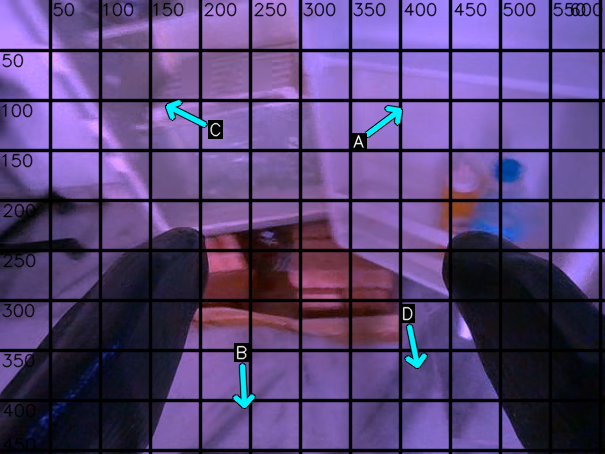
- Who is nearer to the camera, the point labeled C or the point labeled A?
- That's the point labeled A.
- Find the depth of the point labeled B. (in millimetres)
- The point labeled B sits about 804 millimetres away.
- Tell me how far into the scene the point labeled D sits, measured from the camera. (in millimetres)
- Depth: 797 millimetres.
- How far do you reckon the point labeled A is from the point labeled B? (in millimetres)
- 651 millimetres or so.
